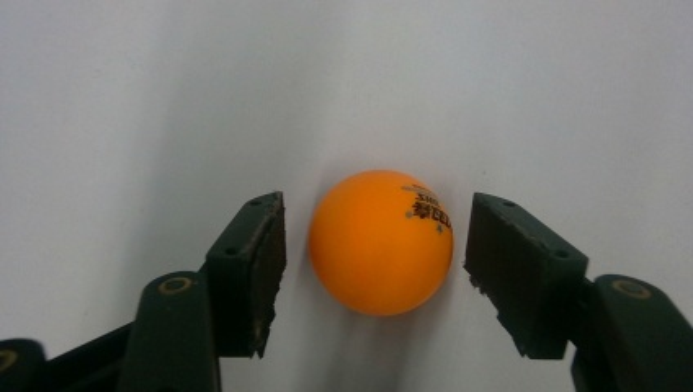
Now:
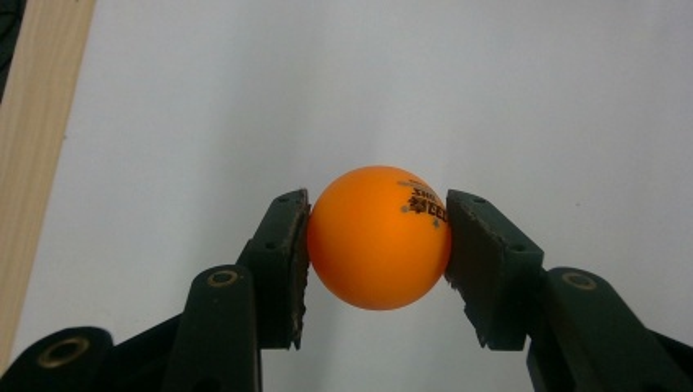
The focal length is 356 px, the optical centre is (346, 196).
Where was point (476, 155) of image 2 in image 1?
[670, 234]
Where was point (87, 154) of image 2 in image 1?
out of view
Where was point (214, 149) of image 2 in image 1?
[153, 183]
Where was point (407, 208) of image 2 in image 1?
moved
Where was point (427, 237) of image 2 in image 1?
moved
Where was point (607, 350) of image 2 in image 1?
on the gripper
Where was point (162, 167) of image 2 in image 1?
[54, 209]
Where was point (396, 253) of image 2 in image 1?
moved
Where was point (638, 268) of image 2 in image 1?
out of view
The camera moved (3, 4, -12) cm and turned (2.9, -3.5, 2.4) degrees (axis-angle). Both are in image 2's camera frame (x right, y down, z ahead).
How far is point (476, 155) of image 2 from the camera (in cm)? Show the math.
In image 1: (670, 234)
Lens distortion: small
Corrected for the turn = (670, 234) rotated by (-2.9, 3.5, -2.4) degrees = (716, 240)
Parallax in x = 716 - 476 = 240 px
Pixels from centre = 716 - 346 = 370 px
Depth = (focal length * move right - pixels from centre * move ahead) / parallax = (356 * 3 - 370 * (-12)) / 240 = (1068 - (-4440)) / 240 = 5508 / 240 = 22.9 cm
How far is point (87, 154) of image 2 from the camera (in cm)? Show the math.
In image 1: out of view, so can't triangulate
Estimated depth ~ 28.4 cm
